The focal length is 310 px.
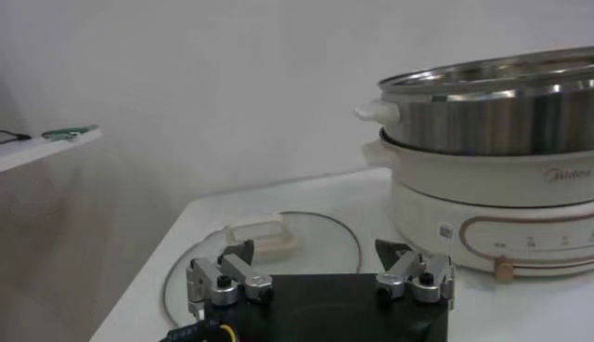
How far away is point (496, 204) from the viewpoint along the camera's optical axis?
1.024 feet

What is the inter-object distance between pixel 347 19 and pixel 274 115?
0.26 m

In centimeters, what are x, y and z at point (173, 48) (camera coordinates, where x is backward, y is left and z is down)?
(-65.7, 26.8, -27.4)

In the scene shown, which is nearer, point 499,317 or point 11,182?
point 499,317

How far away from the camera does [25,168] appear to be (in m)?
0.74

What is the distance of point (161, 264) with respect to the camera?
0.49 meters

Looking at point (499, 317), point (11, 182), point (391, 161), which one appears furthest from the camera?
point (11, 182)

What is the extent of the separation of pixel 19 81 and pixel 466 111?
2.901 ft

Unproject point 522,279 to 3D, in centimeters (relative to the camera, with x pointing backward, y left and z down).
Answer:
(-33.2, -24.7, 11.3)

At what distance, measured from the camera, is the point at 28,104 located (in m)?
0.69

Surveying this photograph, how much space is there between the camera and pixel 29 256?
81.5 cm

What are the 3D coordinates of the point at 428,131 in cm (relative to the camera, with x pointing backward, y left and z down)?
(-33.4, -14.3, -4.9)

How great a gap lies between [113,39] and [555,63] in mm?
807

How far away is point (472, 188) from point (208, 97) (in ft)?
1.86

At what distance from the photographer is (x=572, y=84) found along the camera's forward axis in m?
0.25

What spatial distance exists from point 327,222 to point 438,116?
27.1cm

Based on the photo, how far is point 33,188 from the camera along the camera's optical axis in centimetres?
75.6

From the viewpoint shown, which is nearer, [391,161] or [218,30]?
[391,161]

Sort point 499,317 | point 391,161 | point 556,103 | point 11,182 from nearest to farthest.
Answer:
point 556,103 → point 499,317 → point 391,161 → point 11,182

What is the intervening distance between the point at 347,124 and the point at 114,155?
56.2 centimetres

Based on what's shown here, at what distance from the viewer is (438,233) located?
0.36m

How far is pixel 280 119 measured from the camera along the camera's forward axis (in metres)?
0.71

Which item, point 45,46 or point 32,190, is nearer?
point 45,46
